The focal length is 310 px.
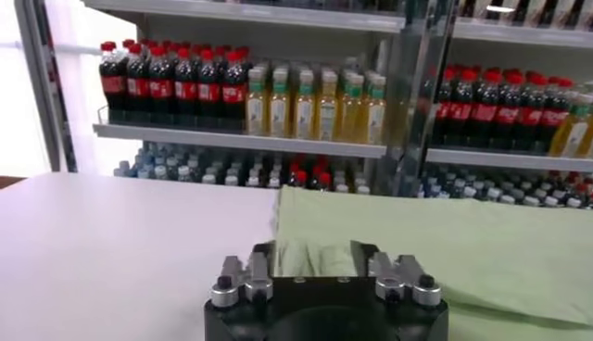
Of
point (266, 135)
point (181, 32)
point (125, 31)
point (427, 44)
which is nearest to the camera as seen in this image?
point (427, 44)

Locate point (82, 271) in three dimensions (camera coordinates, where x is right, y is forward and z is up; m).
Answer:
(-0.183, 0.253, -0.082)

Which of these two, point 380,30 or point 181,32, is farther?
point 181,32

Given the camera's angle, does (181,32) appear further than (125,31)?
No

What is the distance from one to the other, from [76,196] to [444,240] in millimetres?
437

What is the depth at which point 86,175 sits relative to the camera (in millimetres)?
420

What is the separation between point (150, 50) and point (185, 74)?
0.122 m

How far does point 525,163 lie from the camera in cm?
95.2

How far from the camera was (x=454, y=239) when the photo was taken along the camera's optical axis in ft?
1.148

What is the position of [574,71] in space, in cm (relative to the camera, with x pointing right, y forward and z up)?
(112.0, 122.5, 41.1)

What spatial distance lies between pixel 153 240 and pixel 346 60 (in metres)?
1.078

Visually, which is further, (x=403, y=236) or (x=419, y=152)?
(x=419, y=152)

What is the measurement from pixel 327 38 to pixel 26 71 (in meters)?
1.563

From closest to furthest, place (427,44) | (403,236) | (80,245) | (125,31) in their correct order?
(80,245)
(403,236)
(427,44)
(125,31)

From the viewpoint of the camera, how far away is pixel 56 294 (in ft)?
0.749

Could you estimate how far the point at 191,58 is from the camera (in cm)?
89.4

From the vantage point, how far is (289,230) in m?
0.334

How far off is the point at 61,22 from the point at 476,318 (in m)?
1.961

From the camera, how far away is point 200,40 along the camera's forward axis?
115.7cm

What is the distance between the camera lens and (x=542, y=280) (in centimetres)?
29.2

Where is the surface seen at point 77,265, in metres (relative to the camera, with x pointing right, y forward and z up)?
(-0.190, 0.258, -0.079)

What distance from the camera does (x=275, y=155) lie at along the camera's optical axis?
1.205 m

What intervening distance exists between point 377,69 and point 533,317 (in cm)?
107.9
